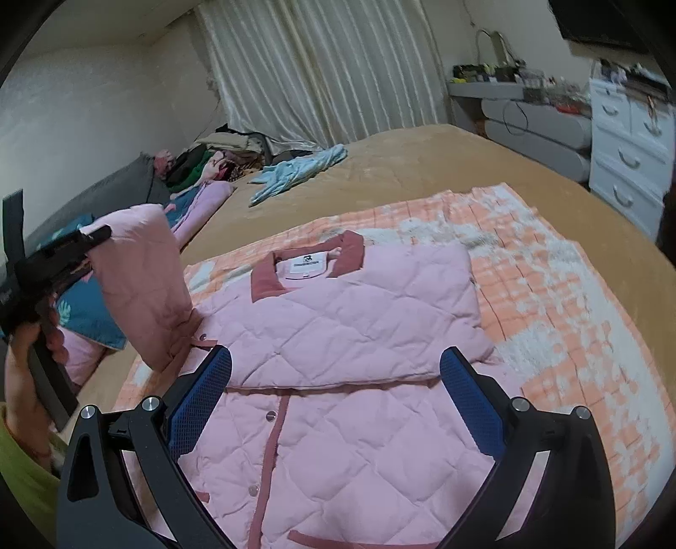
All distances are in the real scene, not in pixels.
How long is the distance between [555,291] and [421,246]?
0.245 metres

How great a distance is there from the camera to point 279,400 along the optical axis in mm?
291

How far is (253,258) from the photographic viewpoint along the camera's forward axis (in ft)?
2.137

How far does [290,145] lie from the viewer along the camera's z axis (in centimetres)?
235.2

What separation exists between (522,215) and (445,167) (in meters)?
0.383

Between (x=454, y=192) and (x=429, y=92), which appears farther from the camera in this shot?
(x=429, y=92)

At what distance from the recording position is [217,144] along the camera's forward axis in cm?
187.0

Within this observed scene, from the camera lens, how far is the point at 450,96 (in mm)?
2002

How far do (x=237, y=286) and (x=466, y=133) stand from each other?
4.164 ft

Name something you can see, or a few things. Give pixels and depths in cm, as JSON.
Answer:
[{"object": "jacket", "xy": [338, 337], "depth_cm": 29.9}, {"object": "curtain", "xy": [317, 72], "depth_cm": 192.2}, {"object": "blanket", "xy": [549, 295], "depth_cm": 28.0}, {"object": "bed", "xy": [422, 168], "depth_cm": 77.4}, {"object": "small garment", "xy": [295, 173], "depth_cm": 103.7}]

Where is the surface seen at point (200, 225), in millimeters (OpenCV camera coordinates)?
(-645, -246, 1089)

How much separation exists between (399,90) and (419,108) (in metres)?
0.278

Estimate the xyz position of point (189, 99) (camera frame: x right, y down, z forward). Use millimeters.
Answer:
(-1664, -2011, 2065)

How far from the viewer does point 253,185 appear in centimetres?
136.9

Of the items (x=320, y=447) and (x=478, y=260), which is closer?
(x=320, y=447)

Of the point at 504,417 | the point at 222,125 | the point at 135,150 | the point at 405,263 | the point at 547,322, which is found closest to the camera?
the point at 504,417

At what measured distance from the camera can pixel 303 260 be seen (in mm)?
521

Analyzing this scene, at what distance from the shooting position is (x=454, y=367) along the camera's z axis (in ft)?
0.323
